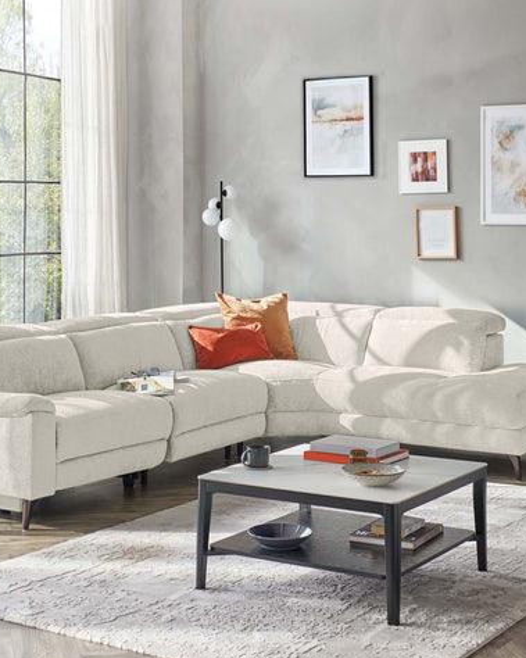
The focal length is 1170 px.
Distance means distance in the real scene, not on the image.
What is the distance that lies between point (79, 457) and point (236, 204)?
11.8 ft

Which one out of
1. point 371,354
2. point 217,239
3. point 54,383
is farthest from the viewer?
point 217,239

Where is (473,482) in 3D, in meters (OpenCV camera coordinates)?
(0.84, 0.61, 4.70)

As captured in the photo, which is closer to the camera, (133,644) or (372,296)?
(133,644)

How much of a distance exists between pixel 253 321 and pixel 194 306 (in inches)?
18.2

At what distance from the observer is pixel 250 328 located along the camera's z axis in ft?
24.5

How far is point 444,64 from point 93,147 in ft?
8.28

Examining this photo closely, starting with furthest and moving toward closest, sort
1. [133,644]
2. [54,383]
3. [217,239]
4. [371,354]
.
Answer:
[217,239]
[371,354]
[54,383]
[133,644]

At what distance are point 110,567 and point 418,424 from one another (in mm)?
2379

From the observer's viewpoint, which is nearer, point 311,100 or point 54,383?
point 54,383

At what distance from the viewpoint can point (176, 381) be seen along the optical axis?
257 inches

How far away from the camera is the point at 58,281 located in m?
8.27

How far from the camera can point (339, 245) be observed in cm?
828

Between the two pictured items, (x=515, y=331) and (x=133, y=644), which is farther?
(x=515, y=331)

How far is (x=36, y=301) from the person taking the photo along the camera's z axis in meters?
8.09

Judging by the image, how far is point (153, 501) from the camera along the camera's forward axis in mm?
5924

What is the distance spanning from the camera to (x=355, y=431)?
6758 mm

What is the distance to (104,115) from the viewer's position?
8343 millimetres

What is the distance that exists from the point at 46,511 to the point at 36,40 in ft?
12.0

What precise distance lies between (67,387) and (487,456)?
2562 millimetres

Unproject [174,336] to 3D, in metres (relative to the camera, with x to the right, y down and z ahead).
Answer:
(-0.55, 0.05, 7.24)

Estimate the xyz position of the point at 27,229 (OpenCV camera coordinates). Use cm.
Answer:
(-162, -68, 797)

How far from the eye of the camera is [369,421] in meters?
6.72
